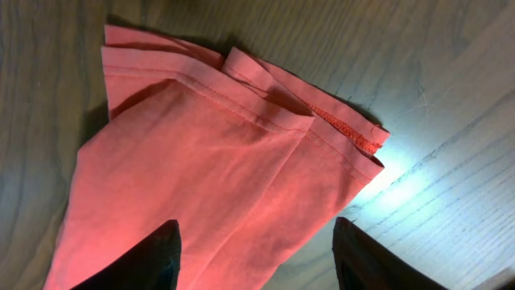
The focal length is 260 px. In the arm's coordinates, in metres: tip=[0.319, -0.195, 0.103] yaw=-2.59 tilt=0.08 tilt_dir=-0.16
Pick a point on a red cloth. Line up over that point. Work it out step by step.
Red cloth: at (220, 154)
Going straight down, the gripper lands at: (264, 137)
Offset right in the picture ≈ -0.034 m
Offset up in the picture ≈ -0.015 m
Picture right, in the arm's axes = (cos(yaw), sin(yaw)) = (cos(-2.59), sin(-2.59)) = (-0.852, -0.524)
Picture up, in the arm's axes = (-sin(yaw), cos(yaw)) = (0.524, -0.852)
Move = offset right · picture right + offset up · picture up = -0.034 · (-0.852, -0.524) + (-0.015) · (0.524, -0.852) = (0.021, 0.031) m
Target = tip + move = (0.319, -0.195) + (0.021, 0.031) = (0.340, -0.164) m
Length of the move = √(0.021² + 0.031²) = 0.037 m
Lined up before the move (within 0.02 m)? 0.037 ≥ 0.02, so no
